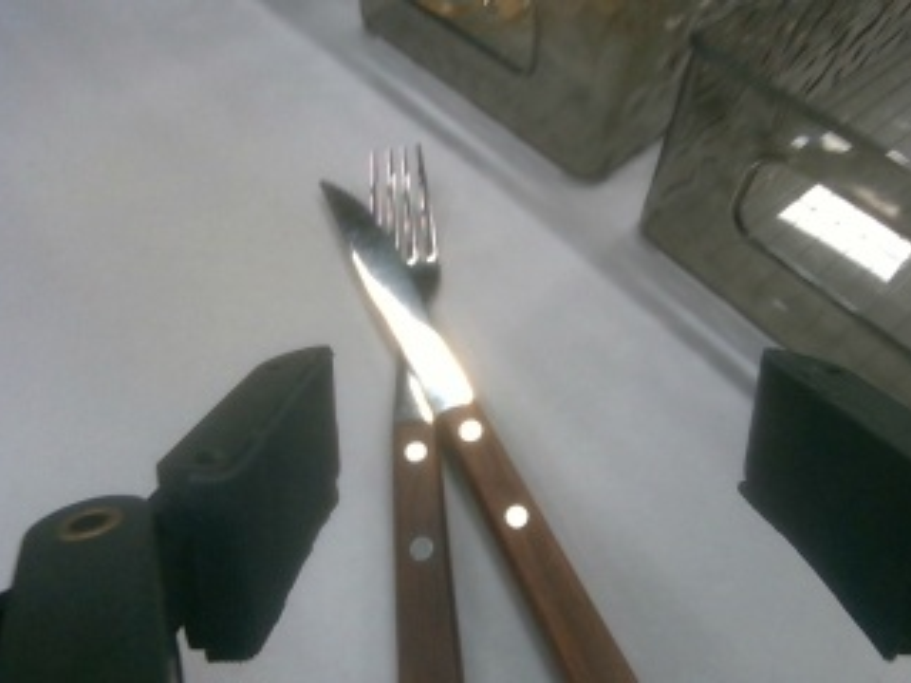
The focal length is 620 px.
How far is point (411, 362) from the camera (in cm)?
19.1
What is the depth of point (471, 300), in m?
0.214
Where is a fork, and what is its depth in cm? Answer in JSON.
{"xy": [425, 610], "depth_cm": 15.1}
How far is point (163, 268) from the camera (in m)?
0.215
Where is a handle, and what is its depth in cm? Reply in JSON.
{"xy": [573, 624], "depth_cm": 15.0}
